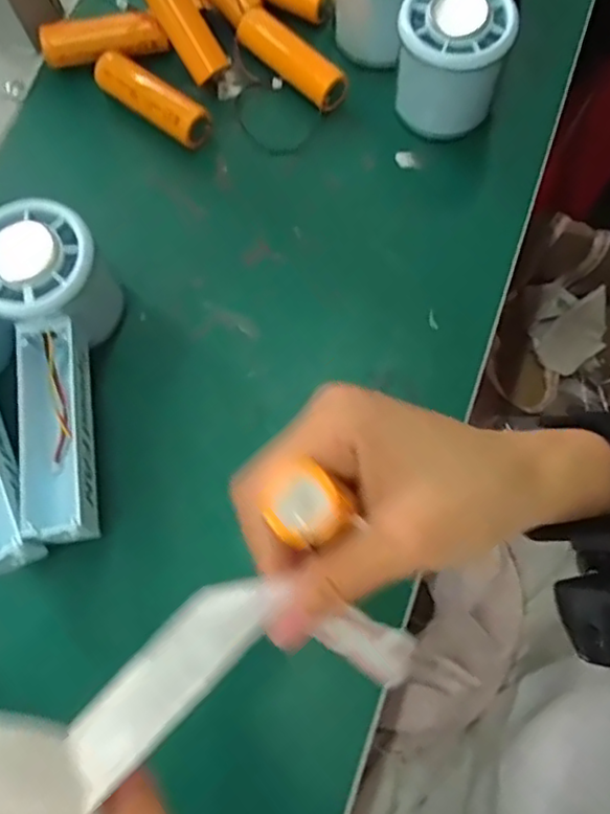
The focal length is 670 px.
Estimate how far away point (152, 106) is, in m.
0.368
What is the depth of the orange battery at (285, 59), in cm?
38.7
